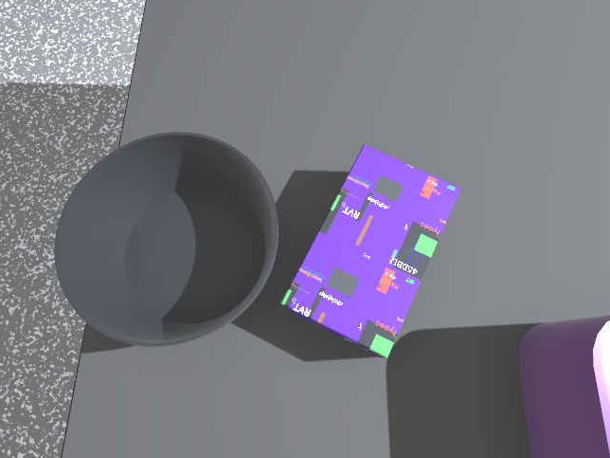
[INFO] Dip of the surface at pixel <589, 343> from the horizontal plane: 89°
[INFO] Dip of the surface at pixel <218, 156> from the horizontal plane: 80°
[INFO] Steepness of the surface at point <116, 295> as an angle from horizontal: 73°
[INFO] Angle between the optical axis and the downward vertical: 15°
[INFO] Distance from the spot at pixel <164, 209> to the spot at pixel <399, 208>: 18 centimetres
